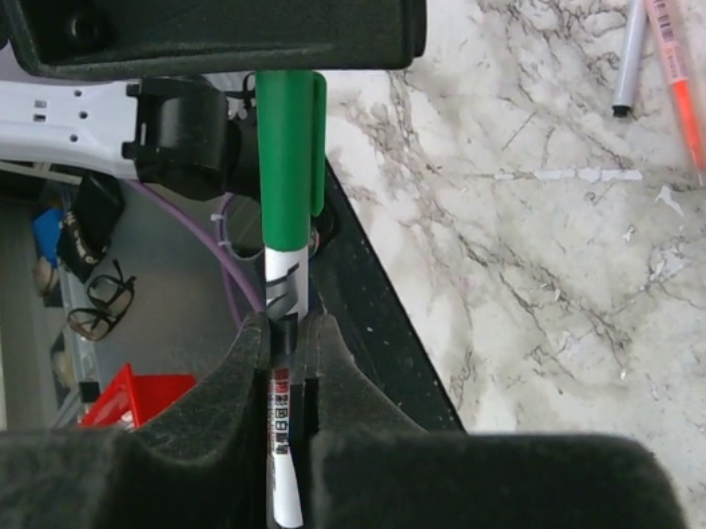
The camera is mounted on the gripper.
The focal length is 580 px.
Q1. Need depth of point <417, 19> from the camera. No need to be exact. Reply in plain English.
A1. It's roughly 89 mm from the lens.

Q2. Need depth of point <428, 237> from the camera. No need to be exact. Reply in plain English.
A2. It's roughly 411 mm from the lens.

Q3. Need depth of point <488, 465> from the camera. No need to be exact. Reply in plain English.
A3. It's roughly 34 mm from the lens.

Q4. Need depth of point <482, 472> from the camera. No need to be exact. Reply in plain English.
A4. It's roughly 33 mm from the lens.

Q5. Need depth of point <233, 390> from the camera. No need to be exact. Reply in plain English.
A5. It's roughly 92 mm from the lens.

Q6. Need depth of point <388, 388> from the camera. No need to be exact. Reply in plain English.
A6. It's roughly 423 mm from the lens.

Q7. How far away from the viewer does point <528, 70> sit? No need to be exact. Reply in plain English.
A7. 365 mm.

